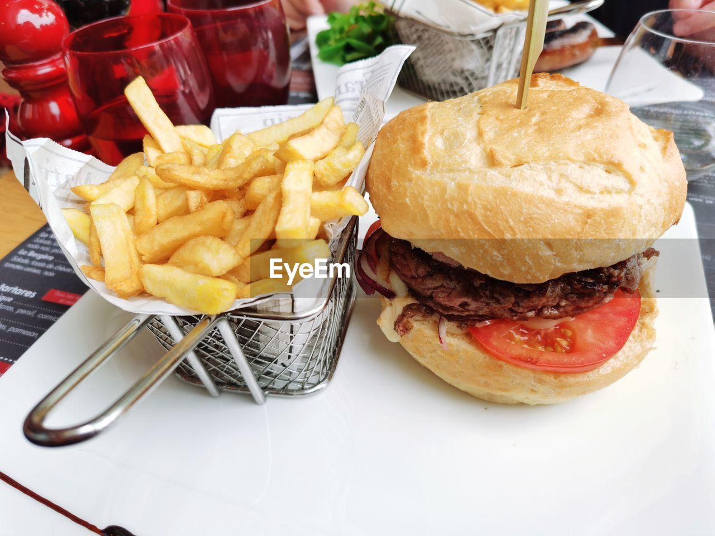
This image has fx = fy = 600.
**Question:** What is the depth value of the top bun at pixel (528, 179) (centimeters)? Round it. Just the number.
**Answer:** 20

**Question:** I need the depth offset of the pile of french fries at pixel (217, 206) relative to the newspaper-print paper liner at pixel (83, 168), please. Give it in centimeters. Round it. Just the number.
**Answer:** -4

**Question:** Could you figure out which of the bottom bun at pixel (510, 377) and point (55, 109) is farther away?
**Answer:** point (55, 109)

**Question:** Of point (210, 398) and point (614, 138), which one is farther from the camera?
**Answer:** point (210, 398)

